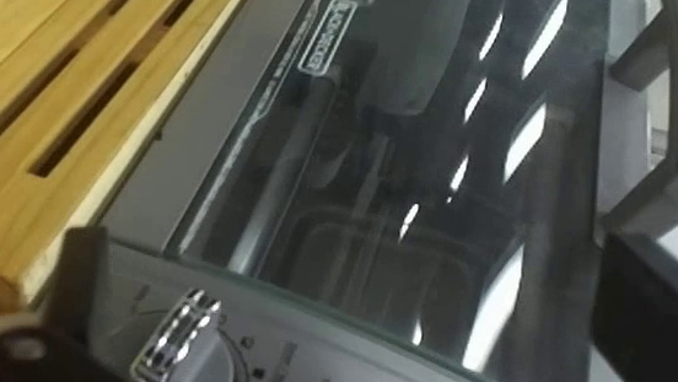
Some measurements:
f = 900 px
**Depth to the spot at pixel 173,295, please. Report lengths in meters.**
approx. 0.261 meters

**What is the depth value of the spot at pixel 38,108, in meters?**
approx. 0.310 meters

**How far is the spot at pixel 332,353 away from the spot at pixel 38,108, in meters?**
approx. 0.139 meters

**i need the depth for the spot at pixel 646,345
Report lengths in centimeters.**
approx. 15.6 centimeters

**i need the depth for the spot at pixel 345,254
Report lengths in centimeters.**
approx. 29.9 centimeters

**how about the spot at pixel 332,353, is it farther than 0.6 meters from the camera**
nope

